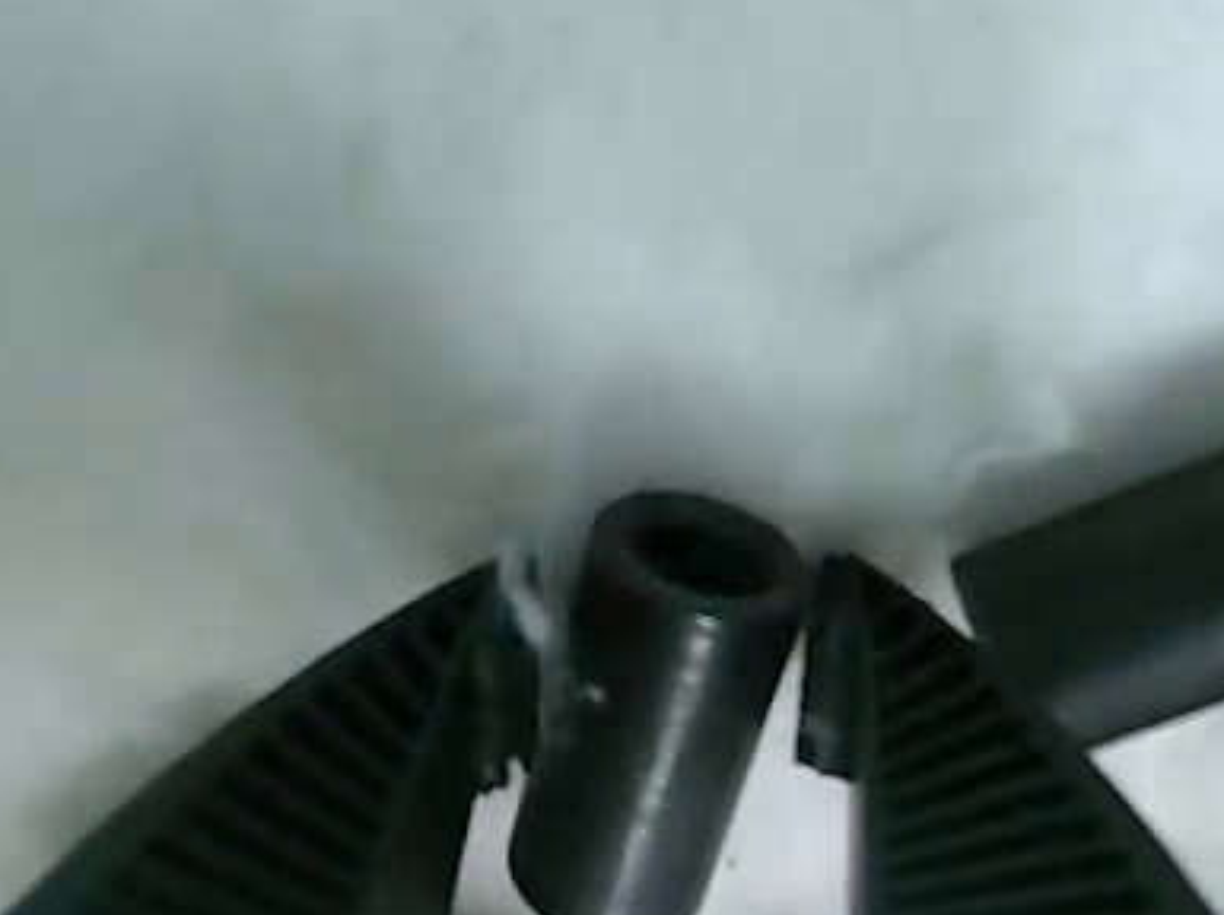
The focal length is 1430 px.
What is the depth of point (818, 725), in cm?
11.4
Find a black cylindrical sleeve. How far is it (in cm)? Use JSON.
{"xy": [656, 722], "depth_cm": 11.3}
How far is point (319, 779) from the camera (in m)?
0.102
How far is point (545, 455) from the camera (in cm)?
11.8
